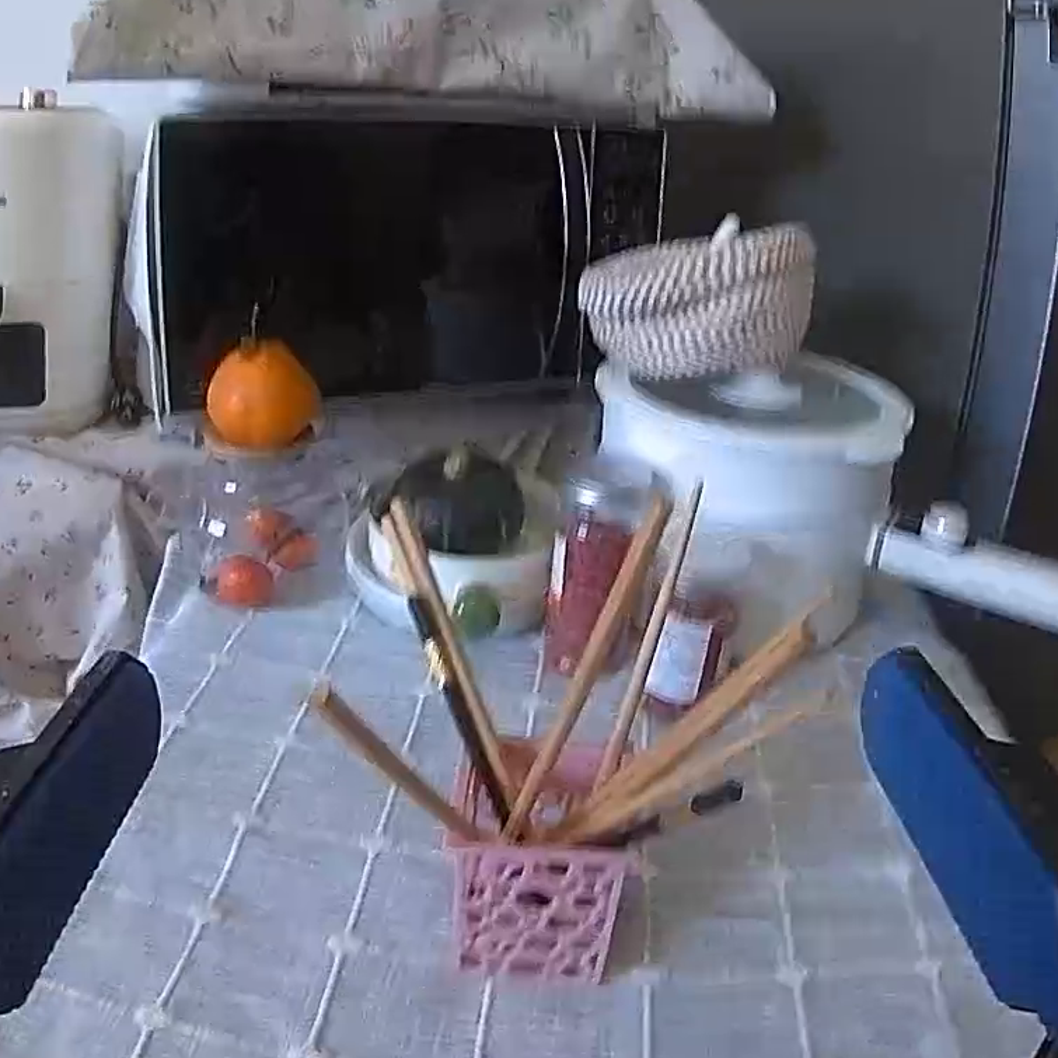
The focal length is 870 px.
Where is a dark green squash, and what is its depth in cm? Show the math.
Pixel: (464, 499)
Edge pixels: (402, 469), (519, 537)
Apparent span = √((519 − 402)² + (537 − 469)²) = 135 px
Physical span ≈ 10.1 cm
Depth = focal length × physical span ÷ apparent span = 870 × 10.1 ÷ 135 = 65.1 cm
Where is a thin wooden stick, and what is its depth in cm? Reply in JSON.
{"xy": [442, 810], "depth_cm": 29.2}
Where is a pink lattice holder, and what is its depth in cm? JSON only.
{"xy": [534, 911], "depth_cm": 32.3}
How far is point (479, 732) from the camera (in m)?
0.362
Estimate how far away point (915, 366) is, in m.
0.743
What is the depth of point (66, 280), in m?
0.671
